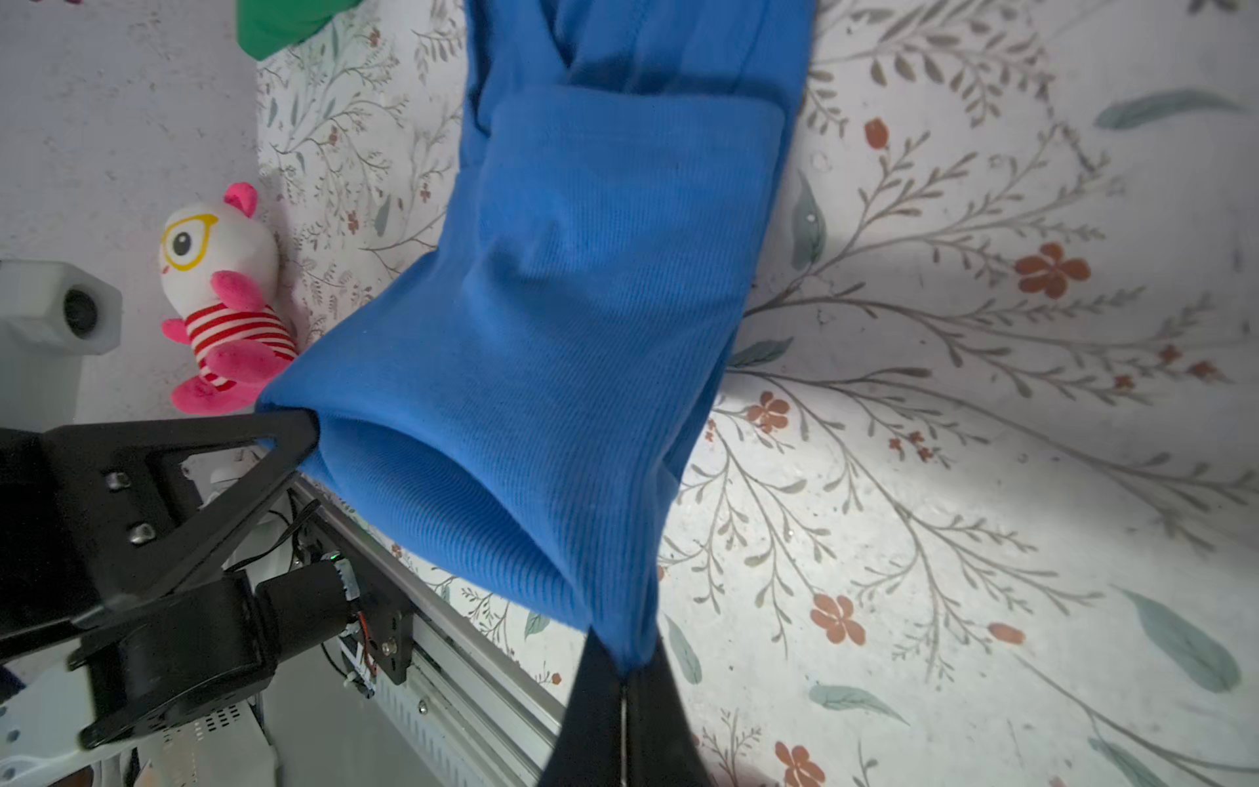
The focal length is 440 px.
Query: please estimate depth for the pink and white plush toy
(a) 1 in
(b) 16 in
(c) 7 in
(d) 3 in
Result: b
